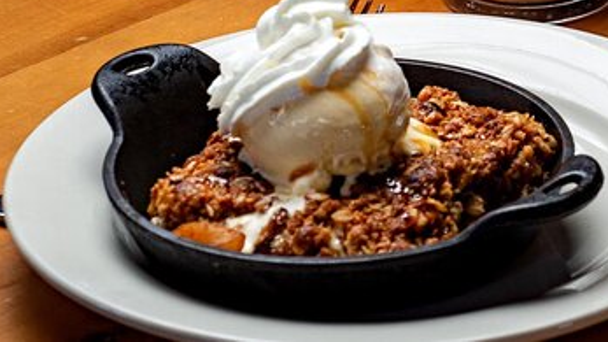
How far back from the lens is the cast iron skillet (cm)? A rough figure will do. 91 centimetres, roughly.
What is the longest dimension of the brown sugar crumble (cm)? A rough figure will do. Probably 14 centimetres.
